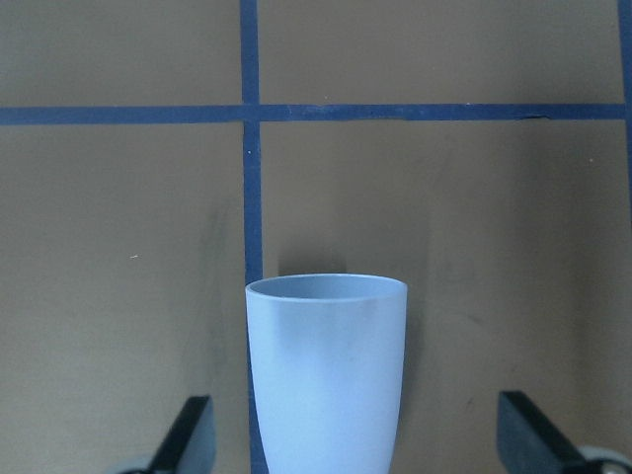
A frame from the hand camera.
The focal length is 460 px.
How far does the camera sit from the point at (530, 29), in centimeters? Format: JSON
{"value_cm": 27.9}

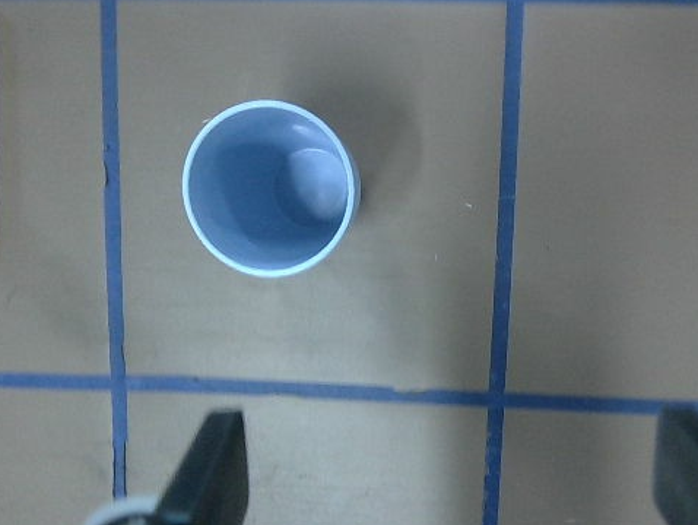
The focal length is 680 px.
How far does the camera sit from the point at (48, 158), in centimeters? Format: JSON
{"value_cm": 43.2}

